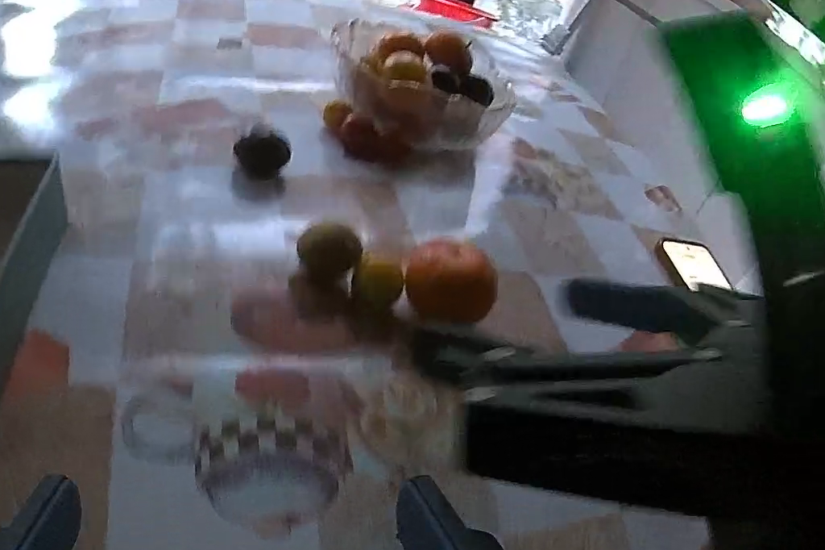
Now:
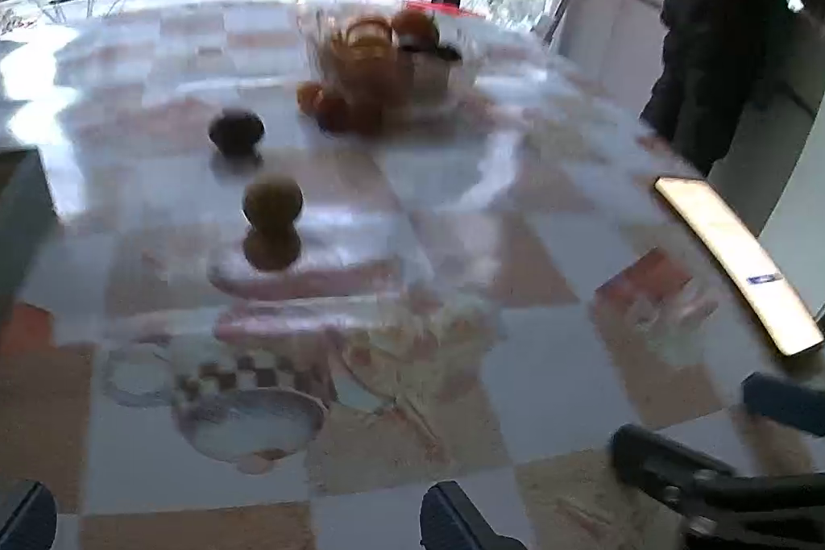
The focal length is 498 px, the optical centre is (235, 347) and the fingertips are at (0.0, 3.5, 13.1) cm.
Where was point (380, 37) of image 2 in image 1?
[416, 65]
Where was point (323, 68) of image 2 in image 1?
[354, 88]
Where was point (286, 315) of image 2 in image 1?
[306, 371]
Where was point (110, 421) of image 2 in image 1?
[131, 476]
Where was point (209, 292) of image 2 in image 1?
[229, 337]
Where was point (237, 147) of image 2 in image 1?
[261, 170]
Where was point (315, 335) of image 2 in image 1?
[333, 397]
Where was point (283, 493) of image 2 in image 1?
out of view
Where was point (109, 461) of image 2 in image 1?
[131, 517]
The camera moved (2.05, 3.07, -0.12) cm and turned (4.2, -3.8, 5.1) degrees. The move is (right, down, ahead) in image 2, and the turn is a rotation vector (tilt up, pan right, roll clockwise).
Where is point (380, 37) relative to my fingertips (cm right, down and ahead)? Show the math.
Same point in image 1: (416, 65)
Lens distortion: too large to triangulate
Depth ~ 24.3 cm
Right of the camera ~ 8.5 cm
Down from the camera ~ -18.3 cm
Offset = (right, down, depth) - fingertips = (8.5, -18.3, 24.3) - (0.0, 3.5, 13.1) = (8.5, -21.8, 11.2) cm
Between the fingers? no
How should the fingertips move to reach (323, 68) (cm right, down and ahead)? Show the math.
Same point in image 1: (354, 88)
Lens distortion: too large to triangulate
Depth ~ 26.8 cm
Right of the camera ~ 5.4 cm
Down from the camera ~ -17.2 cm
Offset = (right, down, depth) - fingertips = (5.4, -17.2, 26.8) - (0.0, 3.5, 13.1) = (5.4, -20.7, 13.7) cm
Between the fingers? no
